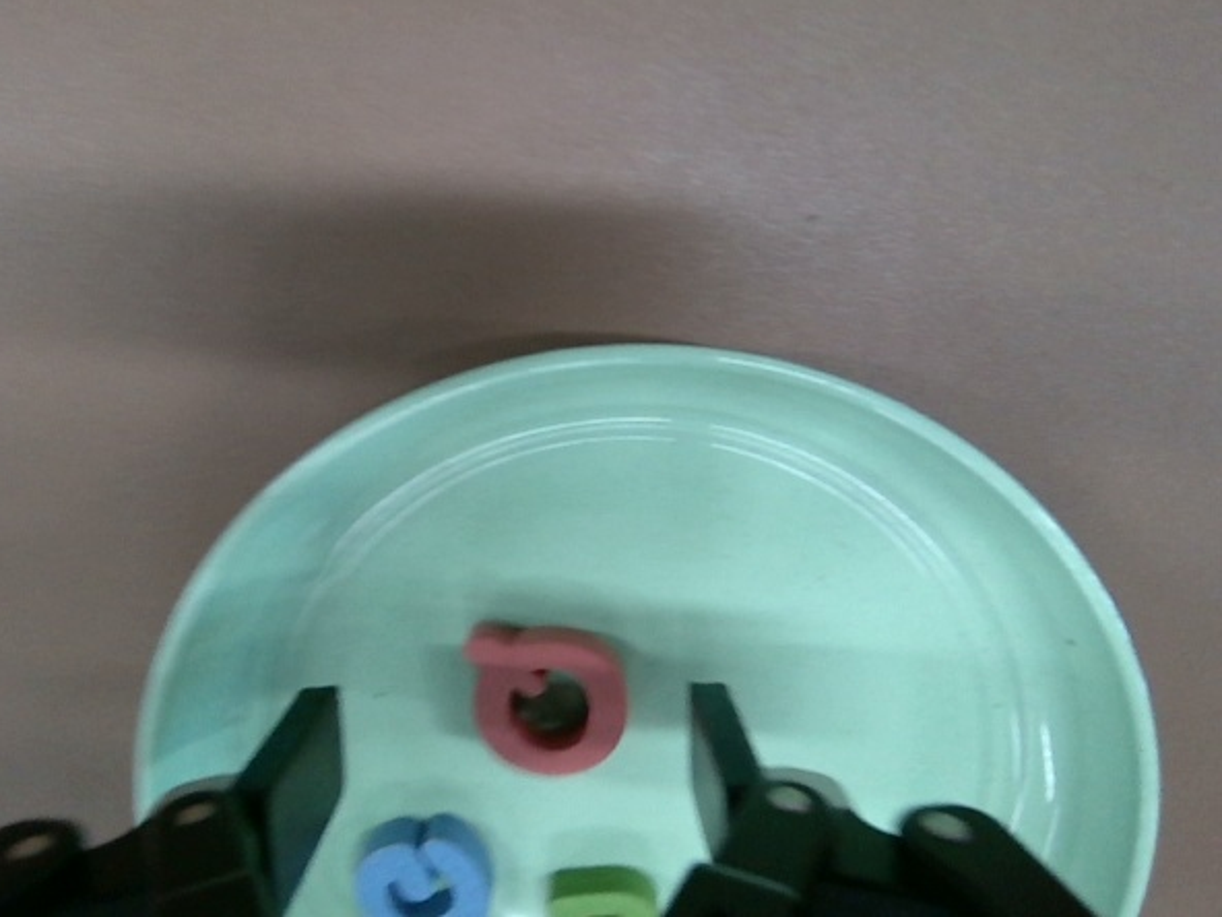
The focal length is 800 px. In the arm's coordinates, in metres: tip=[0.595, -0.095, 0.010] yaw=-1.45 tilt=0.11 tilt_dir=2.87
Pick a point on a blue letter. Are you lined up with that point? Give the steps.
Blue letter: at (422, 874)
Where the gripper would land: (515, 703)
Error right in the picture ≈ -0.022 m
Error up in the picture ≈ -0.044 m
Picture right, in the arm's axes = (cos(yaw), sin(yaw)) = (cos(-1.45), sin(-1.45)) = (0.121, -0.993)
Picture up, in the arm's axes = (-sin(yaw), cos(yaw)) = (0.993, 0.121)
Move = error right · picture right + error up · picture up = -0.022 · (0.121, -0.993) + (-0.044) · (0.993, 0.121) = (-0.046, 0.017) m
Target = tip + move = (0.595, -0.095) + (-0.046, 0.017) = (0.549, -0.078) m
Distance to move = √((-0.046)² + 0.017²) = 0.049 m
Lined up (within 0.02 m)? 0.049 ≥ 0.02, so no
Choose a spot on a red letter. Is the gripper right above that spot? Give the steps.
Red letter: at (545, 697)
Where the gripper would land: (515, 703)
Error right in the picture ≈ 0.006 m
Error up in the picture ≈ -0.002 m
Picture right, in the arm's axes = (cos(yaw), sin(yaw)) = (cos(-1.45), sin(-1.45)) = (0.121, -0.993)
Picture up, in the arm's axes = (-sin(yaw), cos(yaw)) = (0.993, 0.121)
Move = error right · picture right + error up · picture up = 0.006 · (0.121, -0.993) + (-0.002) · (0.993, 0.121) = (-0.001, -0.006) m
Target = tip + move = (0.595, -0.095) + (-0.001, -0.006) = (0.594, -0.101) m
Distance to move = √((-0.001)² + (-0.006)²) = 0.006 m
Lined up (within 0.02 m)? 0.006 < 0.02, so yes
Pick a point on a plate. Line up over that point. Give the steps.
Plate: at (892, 486)
Where the gripper would land: (515, 703)
Error right in the picture ≈ 0.073 m
Error up in the picture ≈ 0.049 m
Picture right, in the arm's axes = (cos(yaw), sin(yaw)) = (cos(-1.45), sin(-1.45)) = (0.121, -0.993)
Picture up, in the arm's axes = (-sin(yaw), cos(yaw)) = (0.993, 0.121)
Move = error right · picture right + error up · picture up = 0.073 · (0.121, -0.993) + 0.049 · (0.993, 0.121) = (0.057, -0.067) m
Target = tip + move = (0.595, -0.095) + (0.057, -0.067) = (0.652, -0.162) m
Distance to move = √(0.057² + (-0.067)²) = 0.088 m
Lined up before the move (within 0.02 m)? 0.088 ≥ 0.02, so no
